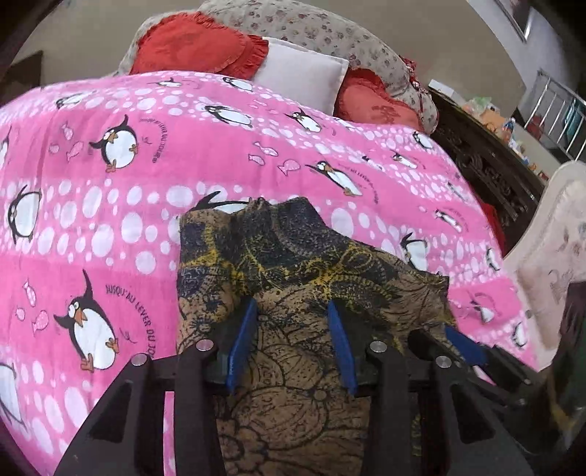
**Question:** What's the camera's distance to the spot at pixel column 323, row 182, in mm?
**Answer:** About 171mm

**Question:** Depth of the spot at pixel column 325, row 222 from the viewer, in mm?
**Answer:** About 155mm

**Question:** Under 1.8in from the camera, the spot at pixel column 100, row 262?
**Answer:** No

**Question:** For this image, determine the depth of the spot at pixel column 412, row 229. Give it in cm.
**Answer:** About 21.1cm

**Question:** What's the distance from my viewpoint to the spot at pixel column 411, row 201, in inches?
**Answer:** About 9.0in

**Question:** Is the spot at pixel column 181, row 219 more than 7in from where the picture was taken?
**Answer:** No

